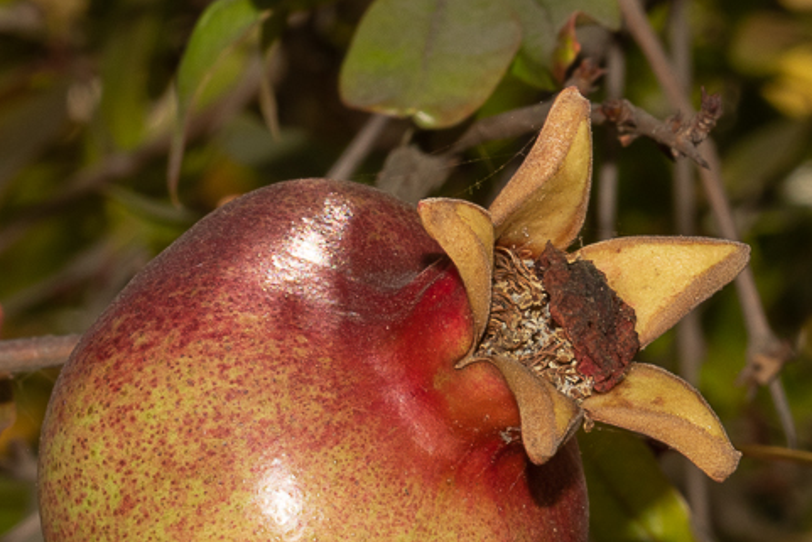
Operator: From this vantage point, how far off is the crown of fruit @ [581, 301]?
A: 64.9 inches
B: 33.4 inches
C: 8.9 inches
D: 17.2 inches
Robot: C
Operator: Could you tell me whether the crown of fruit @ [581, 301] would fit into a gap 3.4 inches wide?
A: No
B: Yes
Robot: B
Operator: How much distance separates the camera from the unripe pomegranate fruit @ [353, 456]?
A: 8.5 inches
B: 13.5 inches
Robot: A
